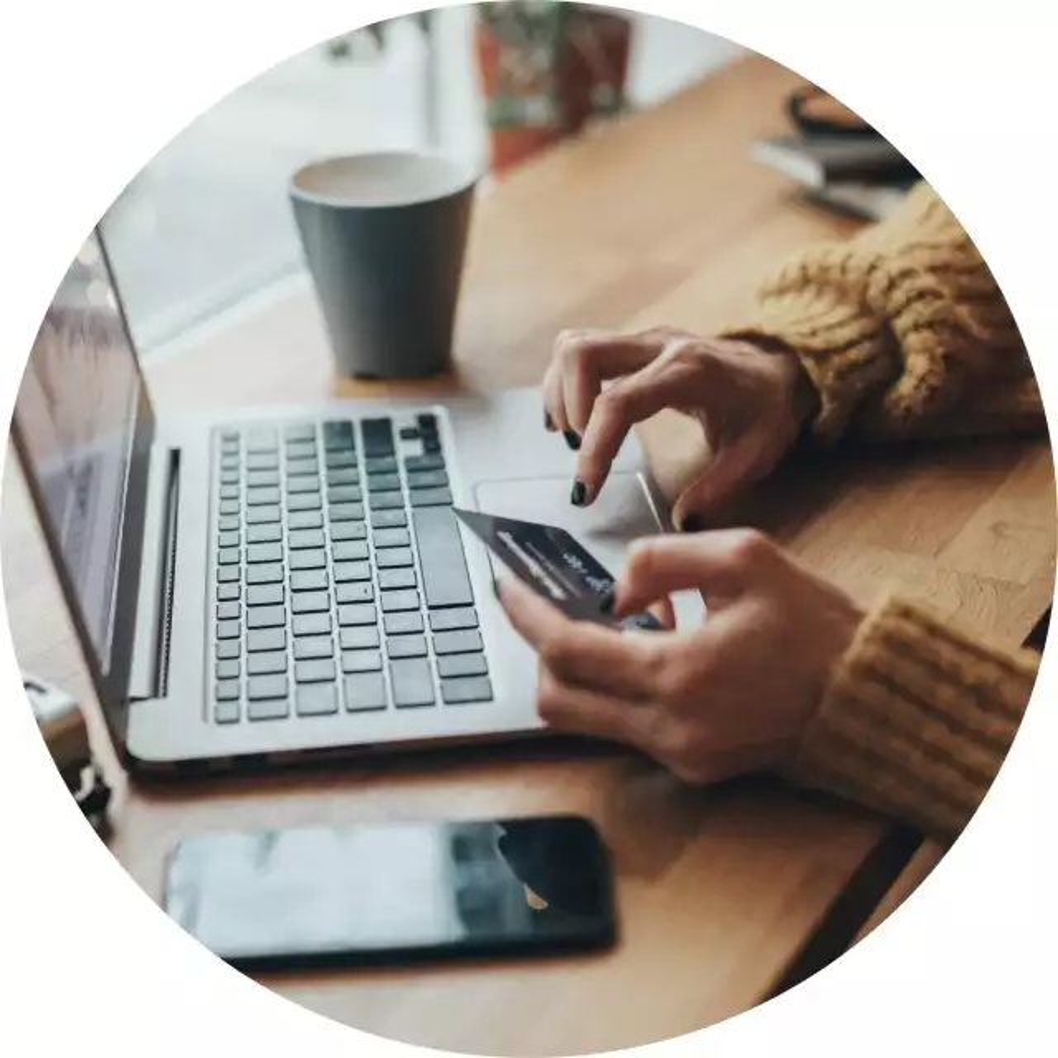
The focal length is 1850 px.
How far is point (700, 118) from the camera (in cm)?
115.2
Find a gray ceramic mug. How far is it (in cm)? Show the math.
Location: (386, 257)
Opposite edges: (379, 152), (395, 377)
Size in the image = sqrt((395 - 379)^2 + (377 - 152)^2) = 226 px
Real size: about 10.4 cm
Depth = focal length * real size / size in the image = 1850 * 10.4 / 226 = 85.1 cm
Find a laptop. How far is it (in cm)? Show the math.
Location: (286, 551)
Opposite edges: (28, 486), (614, 571)
Size in the image = sqrt((614 - 28)^2 + (571 - 486)^2) = 592 px
Real size: about 23.0 cm
Depth = focal length * real size / size in the image = 1850 * 23.0 / 592 = 71.9 cm
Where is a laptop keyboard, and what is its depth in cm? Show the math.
Location: (338, 574)
Opposite edges: (311, 422), (364, 710)
Size in the image = sqrt((364 - 311)^2 + (710 - 422)^2) = 293 px
Real size: about 11.4 cm
Depth = focal length * real size / size in the image = 1850 * 11.4 / 293 = 72.0 cm
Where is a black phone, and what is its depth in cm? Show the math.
Location: (394, 893)
Opposite edges: (166, 900), (612, 886)
Size in the image = sqrt((612 - 166)^2 + (900 - 886)^2) = 446 px
Real size: about 15.3 cm
Depth = focal length * real size / size in the image = 1850 * 15.3 / 446 = 63.5 cm
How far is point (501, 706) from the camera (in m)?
0.676
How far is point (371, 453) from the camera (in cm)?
79.9
